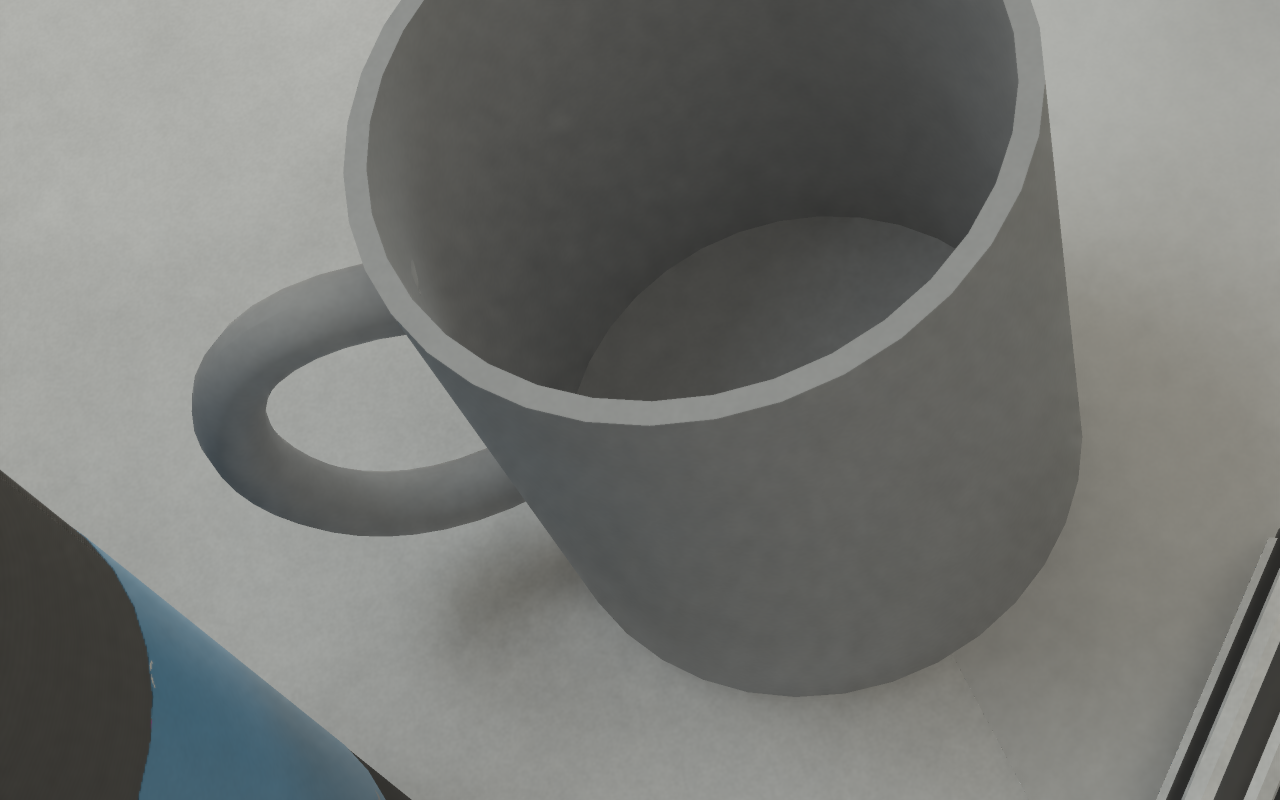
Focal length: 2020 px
the point at column 481, row 207 depth from viewpoint (cm): 28.7
the mug at column 706, row 274 distance from viewpoint (cm): 33.8
measured depth of the point at column 115, row 546 (cm): 34.7
distance from camera to the point at column 370, row 347 (cm): 35.2
